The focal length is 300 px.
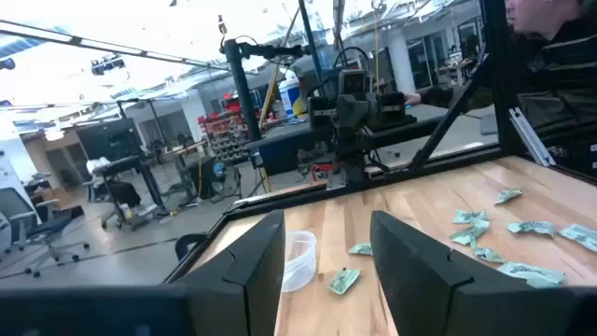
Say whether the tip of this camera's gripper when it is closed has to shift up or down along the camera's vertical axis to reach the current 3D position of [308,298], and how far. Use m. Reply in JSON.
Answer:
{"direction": "down", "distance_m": 0.124}

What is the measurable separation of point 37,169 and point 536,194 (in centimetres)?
505.6

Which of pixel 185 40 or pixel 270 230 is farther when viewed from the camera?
pixel 185 40

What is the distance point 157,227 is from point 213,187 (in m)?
0.75

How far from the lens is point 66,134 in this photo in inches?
153.50

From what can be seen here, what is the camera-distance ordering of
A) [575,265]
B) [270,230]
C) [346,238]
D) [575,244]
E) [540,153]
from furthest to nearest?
[540,153] → [346,238] → [575,244] → [575,265] → [270,230]

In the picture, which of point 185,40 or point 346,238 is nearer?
point 346,238

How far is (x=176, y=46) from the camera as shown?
3.65m

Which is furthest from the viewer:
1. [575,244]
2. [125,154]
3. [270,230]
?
[125,154]

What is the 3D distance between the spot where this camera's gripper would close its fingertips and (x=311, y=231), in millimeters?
367

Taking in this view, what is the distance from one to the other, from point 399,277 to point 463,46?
13.342 feet

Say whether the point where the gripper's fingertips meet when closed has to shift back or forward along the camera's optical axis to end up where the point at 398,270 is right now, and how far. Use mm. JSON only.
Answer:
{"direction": "back", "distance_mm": 28}

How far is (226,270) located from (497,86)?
635mm

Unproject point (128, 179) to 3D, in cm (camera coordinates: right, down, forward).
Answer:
(-196.1, 9.8, 340.5)

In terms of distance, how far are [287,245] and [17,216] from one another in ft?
13.45

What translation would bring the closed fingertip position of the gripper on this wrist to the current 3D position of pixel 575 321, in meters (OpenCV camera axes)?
(0.023, -0.001, -0.074)

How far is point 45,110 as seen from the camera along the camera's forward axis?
3.76 metres

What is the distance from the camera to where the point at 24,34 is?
9.121ft

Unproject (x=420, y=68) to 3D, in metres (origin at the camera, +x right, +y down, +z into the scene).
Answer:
(1.378, -1.185, 3.478)

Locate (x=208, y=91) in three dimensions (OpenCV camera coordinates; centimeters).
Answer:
(-120.8, -104.3, 392.8)

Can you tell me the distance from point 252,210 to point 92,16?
3.51m

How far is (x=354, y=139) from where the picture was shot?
59.9cm

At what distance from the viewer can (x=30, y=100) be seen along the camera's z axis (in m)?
3.70

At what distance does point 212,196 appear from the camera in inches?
136.94

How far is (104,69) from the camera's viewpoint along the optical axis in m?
3.79

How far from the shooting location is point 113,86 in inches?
151.70

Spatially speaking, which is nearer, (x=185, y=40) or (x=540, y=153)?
(x=540, y=153)
